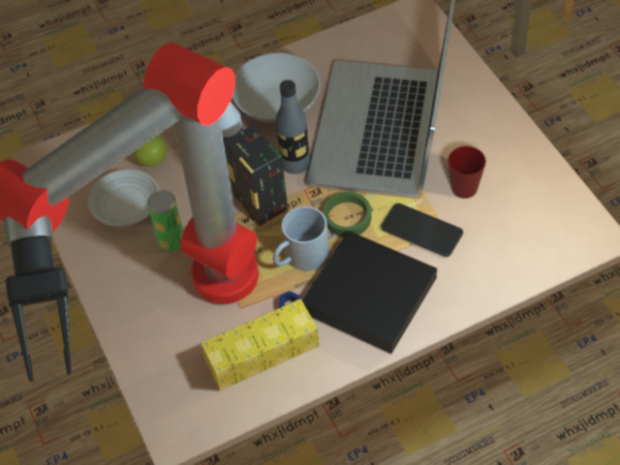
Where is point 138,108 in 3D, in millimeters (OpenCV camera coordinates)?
(-262, -190, 1781)

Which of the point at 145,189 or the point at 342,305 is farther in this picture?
the point at 145,189

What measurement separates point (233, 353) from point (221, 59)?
74.44 inches

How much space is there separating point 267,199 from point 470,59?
1.954ft

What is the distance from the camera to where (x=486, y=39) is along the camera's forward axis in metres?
3.76

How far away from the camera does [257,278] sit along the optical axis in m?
2.20

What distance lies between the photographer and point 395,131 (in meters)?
2.40

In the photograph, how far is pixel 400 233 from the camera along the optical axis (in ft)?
7.39

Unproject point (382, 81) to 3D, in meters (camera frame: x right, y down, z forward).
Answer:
(0.153, -0.320, 2.478)

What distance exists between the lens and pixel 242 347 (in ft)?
6.77

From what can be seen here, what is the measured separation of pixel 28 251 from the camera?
1832 millimetres

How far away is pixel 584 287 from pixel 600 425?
417mm

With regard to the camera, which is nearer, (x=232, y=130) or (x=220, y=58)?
(x=232, y=130)

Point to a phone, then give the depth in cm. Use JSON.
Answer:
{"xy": [421, 230], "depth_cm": 225.4}

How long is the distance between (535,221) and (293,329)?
539 mm

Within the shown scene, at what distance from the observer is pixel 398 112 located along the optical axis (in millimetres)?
2425

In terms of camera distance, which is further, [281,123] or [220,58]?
[220,58]

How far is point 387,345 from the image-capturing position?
2092mm

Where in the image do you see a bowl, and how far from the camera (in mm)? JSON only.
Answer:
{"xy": [121, 198], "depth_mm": 2348}
